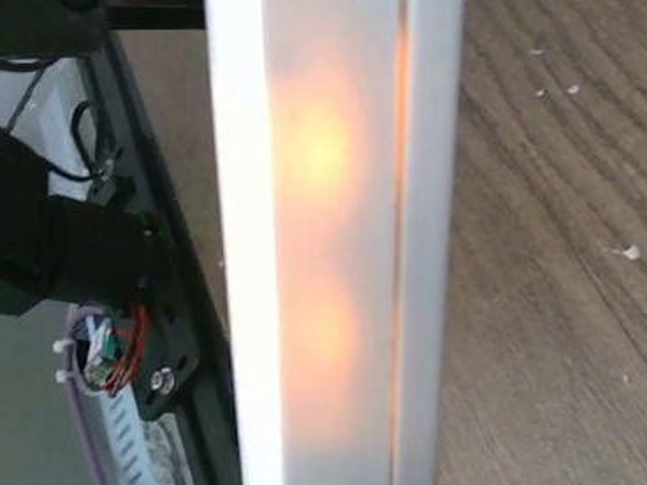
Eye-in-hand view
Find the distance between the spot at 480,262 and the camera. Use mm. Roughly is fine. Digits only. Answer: 272
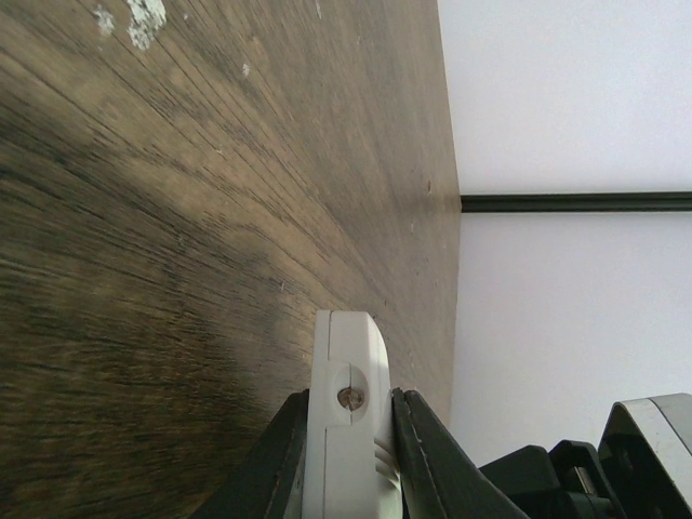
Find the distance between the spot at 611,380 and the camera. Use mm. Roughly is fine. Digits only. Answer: 723
